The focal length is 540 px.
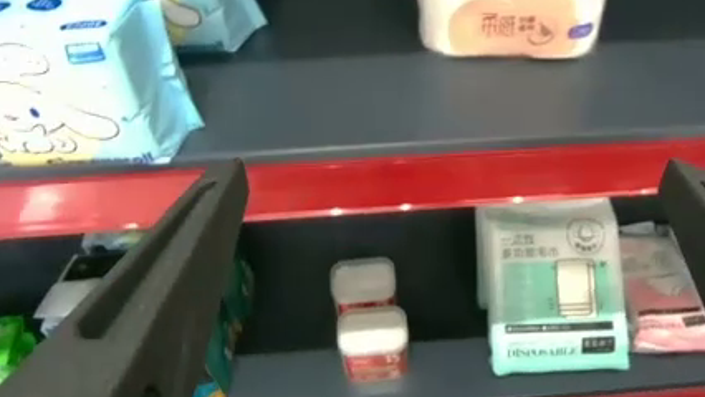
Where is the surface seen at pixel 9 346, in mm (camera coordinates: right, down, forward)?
(-457, 200, 787)

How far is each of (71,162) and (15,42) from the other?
3.52 inches

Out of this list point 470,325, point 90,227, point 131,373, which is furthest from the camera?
point 470,325

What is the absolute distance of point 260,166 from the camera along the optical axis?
381 millimetres

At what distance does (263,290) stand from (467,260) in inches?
11.50

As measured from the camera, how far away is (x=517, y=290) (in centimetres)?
65.8

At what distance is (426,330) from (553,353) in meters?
0.166

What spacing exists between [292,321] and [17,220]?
40.4cm

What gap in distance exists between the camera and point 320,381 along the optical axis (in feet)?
2.269

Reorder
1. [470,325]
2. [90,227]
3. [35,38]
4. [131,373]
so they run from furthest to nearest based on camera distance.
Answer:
[470,325] → [90,227] → [35,38] → [131,373]

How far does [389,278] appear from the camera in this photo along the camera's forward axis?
69.3 cm

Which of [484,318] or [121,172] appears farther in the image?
[484,318]

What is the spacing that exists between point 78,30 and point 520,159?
28.2 centimetres

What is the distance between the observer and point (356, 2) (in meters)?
0.563

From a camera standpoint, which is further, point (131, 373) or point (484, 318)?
point (484, 318)

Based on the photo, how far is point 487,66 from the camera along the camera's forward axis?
0.447m

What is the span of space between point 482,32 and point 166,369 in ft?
1.347

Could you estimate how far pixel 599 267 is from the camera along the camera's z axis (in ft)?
2.171

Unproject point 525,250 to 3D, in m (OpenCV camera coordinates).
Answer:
(0.218, 0.067, 0.668)

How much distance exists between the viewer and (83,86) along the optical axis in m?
0.351

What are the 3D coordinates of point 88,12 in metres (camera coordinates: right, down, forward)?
(-0.158, -0.112, 0.350)

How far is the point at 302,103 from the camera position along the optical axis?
42.5cm
